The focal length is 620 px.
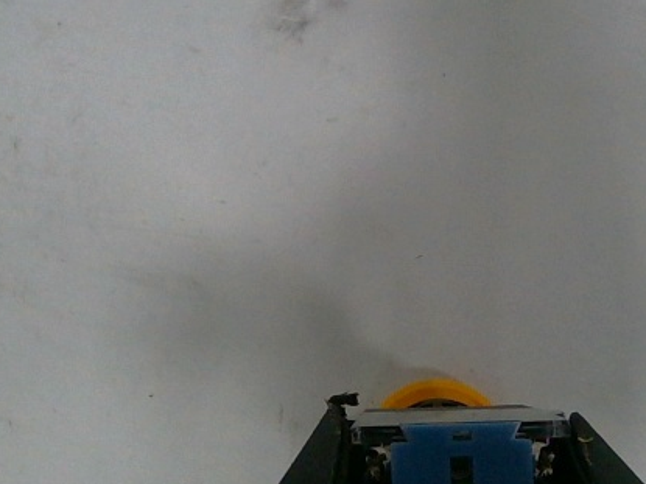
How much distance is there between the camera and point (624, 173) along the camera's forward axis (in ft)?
0.544

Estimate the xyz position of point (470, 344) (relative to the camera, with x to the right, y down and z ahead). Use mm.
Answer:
(39, 27, 160)

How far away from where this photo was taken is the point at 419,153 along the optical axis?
0.175m

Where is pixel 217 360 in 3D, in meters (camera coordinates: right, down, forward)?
(-0.028, 0.032, 0.168)

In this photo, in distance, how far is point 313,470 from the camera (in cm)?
7.9

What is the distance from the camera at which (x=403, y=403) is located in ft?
0.516

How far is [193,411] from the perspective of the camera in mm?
166

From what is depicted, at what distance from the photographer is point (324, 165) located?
0.178 metres

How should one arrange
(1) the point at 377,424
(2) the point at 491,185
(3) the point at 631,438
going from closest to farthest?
(1) the point at 377,424 < (3) the point at 631,438 < (2) the point at 491,185

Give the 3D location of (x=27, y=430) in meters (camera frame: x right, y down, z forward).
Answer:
(-0.079, 0.051, 0.171)

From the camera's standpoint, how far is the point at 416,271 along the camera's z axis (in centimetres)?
16.7

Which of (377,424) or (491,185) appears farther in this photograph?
(491,185)

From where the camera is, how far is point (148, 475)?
0.164 metres

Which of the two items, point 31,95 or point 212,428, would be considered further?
point 31,95

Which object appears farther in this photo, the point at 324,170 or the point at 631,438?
the point at 324,170

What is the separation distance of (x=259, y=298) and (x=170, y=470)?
50 millimetres

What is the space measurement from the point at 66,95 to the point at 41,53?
16mm

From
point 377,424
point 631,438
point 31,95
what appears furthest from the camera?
point 31,95

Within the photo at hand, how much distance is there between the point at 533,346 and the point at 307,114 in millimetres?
91

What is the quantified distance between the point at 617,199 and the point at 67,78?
163mm

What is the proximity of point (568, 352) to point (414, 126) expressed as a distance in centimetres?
7.6

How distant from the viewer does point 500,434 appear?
0.084m

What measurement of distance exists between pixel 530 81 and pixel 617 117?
0.027 metres
